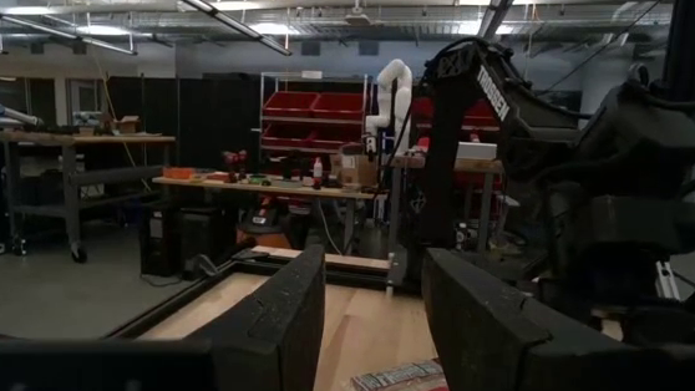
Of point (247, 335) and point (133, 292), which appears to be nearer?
point (247, 335)

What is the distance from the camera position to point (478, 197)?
2941 mm

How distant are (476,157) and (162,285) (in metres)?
2.344

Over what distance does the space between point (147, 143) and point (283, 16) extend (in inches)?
86.92

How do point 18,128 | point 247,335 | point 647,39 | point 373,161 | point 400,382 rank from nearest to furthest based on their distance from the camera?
point 247,335, point 400,382, point 373,161, point 18,128, point 647,39

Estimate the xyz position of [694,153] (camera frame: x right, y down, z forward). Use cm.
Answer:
(24.3, -2.9, 28.1)

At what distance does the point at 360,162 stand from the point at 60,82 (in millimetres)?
4171

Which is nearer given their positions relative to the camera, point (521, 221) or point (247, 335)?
point (247, 335)

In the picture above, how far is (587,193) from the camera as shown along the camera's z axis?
12.71 inches

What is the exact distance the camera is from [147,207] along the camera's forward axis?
119.57 inches

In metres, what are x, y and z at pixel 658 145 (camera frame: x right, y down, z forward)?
(0.216, -0.035, 0.279)

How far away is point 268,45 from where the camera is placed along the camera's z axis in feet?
16.310

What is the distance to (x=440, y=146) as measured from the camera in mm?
638

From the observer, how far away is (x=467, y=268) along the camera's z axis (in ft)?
0.294

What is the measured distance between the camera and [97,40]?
197.31 inches

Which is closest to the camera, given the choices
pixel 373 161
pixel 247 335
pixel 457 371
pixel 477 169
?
pixel 247 335

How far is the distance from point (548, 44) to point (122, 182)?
188.73 inches

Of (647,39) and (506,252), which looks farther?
(647,39)

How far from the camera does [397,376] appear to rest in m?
0.466

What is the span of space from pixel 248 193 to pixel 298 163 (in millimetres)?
500

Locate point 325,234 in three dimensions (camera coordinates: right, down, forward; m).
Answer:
(-0.174, 0.313, 3.227)

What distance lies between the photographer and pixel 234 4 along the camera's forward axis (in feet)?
14.660

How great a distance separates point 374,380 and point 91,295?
2.778 metres
